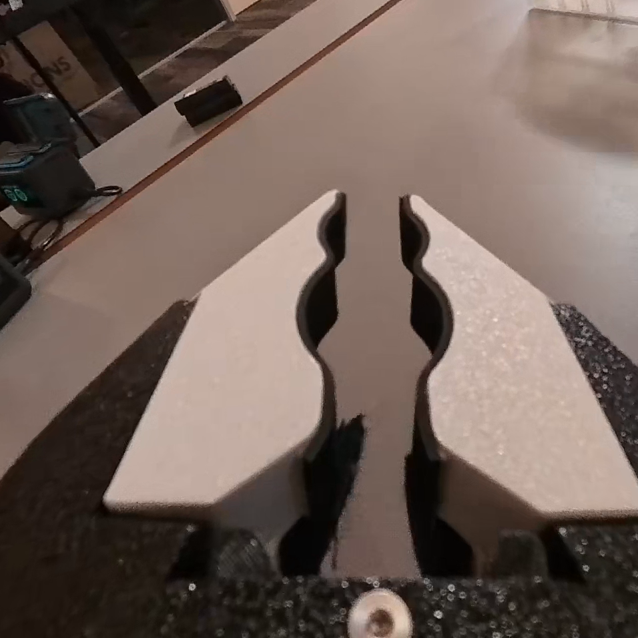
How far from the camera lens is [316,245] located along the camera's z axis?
0.359ft

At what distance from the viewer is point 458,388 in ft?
0.26

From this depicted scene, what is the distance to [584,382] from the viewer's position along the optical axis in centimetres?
7.8

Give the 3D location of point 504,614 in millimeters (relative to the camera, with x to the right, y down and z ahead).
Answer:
(18, 27, 53)

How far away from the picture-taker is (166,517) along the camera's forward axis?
0.224 feet

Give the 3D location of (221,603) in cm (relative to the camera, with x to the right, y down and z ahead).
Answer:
(-0.9, 2.6, 5.6)

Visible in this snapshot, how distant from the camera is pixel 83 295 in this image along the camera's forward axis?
1.256 feet

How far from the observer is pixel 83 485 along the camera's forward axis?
0.07m

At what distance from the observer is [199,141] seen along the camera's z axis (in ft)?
1.61

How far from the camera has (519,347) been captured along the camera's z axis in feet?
0.28

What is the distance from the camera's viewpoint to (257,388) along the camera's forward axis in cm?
8.2
